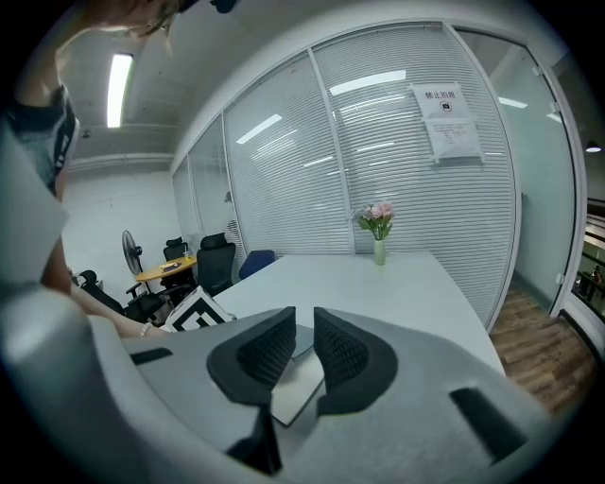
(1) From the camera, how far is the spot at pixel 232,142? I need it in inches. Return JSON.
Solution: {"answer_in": 46.2}
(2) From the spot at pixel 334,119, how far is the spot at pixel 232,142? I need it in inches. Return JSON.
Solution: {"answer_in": 41.0}
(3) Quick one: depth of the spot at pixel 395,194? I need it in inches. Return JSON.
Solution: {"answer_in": 27.4}
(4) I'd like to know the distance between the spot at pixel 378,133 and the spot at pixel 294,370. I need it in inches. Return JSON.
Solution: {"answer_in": 41.5}
